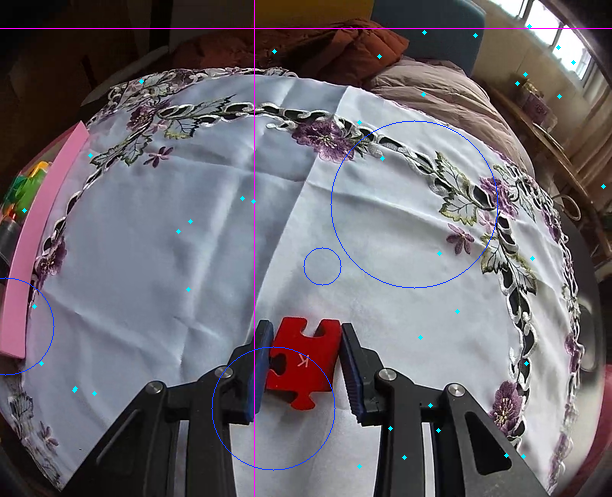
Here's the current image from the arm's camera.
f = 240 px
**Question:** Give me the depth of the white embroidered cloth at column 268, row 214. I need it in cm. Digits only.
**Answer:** 14.8

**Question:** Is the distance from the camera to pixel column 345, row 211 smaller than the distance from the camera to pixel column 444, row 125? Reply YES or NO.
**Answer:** YES

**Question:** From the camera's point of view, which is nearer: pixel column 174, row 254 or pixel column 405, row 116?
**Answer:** pixel column 174, row 254

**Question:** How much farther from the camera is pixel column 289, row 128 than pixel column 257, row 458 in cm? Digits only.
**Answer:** 9.8

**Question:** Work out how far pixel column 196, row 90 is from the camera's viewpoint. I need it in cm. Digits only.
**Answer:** 21.7

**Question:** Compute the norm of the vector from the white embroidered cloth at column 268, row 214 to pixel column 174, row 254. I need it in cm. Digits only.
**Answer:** 6.5

